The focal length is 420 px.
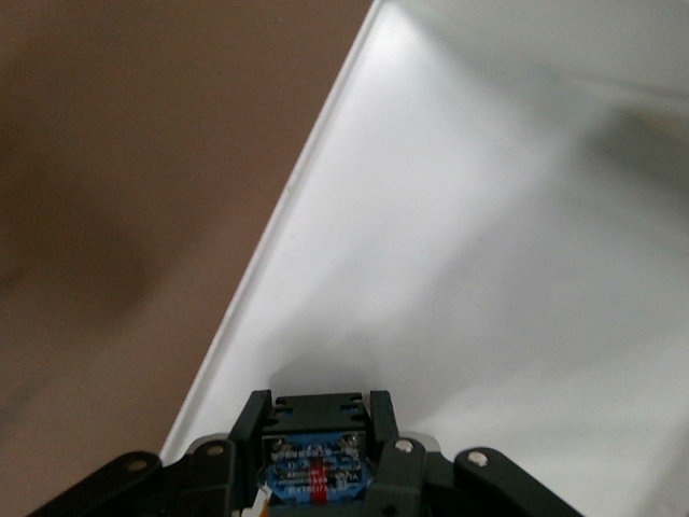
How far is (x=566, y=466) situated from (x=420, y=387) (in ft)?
0.161

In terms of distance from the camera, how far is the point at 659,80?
0.115m

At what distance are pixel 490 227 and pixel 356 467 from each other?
0.087 metres

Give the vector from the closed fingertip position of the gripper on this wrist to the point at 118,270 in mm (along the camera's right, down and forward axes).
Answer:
(-101, -55, 39)

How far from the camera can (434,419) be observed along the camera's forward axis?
12.5 cm

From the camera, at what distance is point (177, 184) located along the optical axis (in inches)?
7.91

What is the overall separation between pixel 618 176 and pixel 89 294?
0.228 meters

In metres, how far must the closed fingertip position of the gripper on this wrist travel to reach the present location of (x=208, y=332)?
0.073

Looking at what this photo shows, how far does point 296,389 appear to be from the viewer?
133mm

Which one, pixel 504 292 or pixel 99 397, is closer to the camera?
pixel 504 292

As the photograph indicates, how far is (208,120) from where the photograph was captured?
0.201 m

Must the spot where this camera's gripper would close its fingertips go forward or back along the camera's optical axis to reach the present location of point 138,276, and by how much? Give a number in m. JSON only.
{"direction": "forward", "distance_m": 0.039}

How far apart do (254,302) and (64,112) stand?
15.8 centimetres

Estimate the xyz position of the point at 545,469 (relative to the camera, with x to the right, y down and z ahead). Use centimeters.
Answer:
(5.9, 6.2, 12.3)

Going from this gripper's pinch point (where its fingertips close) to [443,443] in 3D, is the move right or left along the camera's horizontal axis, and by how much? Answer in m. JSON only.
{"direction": "right", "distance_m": 0.041}

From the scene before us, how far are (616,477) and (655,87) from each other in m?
0.113

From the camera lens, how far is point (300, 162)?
12.4 cm

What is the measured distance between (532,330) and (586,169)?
0.051 m

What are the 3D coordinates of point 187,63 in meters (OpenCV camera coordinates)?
(-0.077, -0.096, 0.201)

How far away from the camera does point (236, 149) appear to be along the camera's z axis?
200 millimetres

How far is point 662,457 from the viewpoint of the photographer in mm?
122

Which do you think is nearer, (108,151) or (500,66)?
(500,66)

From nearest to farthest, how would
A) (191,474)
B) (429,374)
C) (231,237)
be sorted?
(191,474), (429,374), (231,237)

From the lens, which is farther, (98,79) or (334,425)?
(98,79)

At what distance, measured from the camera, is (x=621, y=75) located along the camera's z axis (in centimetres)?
11.7

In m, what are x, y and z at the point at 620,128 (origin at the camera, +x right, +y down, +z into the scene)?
(0.082, -0.039, 0.123)

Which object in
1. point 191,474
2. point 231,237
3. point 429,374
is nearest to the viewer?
point 191,474
